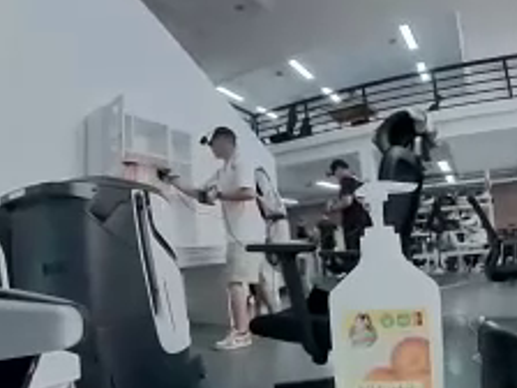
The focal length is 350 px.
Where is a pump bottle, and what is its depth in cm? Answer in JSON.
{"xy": [386, 333], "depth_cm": 28.8}
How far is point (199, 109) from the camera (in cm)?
365.0
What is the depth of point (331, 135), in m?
6.492
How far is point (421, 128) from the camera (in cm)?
111.4
